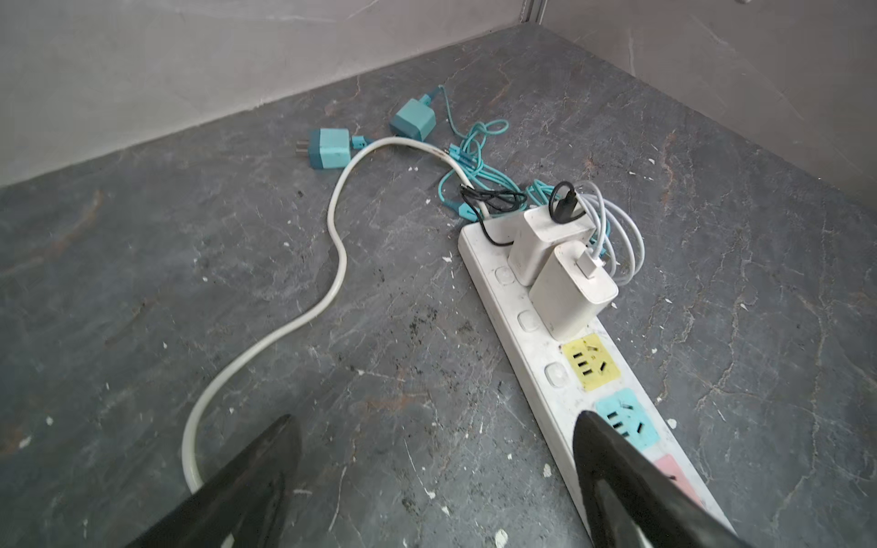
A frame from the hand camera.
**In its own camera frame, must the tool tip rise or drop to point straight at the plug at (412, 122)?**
up

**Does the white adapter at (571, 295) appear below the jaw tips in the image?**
no

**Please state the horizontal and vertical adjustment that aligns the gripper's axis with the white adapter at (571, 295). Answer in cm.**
9.1 right; 2.6 down

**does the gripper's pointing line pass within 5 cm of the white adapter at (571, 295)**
no

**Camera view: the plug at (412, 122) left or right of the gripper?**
left

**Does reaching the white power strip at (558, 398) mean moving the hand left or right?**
right

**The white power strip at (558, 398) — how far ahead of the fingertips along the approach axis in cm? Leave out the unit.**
9.1

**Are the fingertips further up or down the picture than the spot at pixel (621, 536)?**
up

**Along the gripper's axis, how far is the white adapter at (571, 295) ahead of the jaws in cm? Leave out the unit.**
11.3

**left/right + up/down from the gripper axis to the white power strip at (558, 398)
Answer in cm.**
8.7 right; 9.3 down

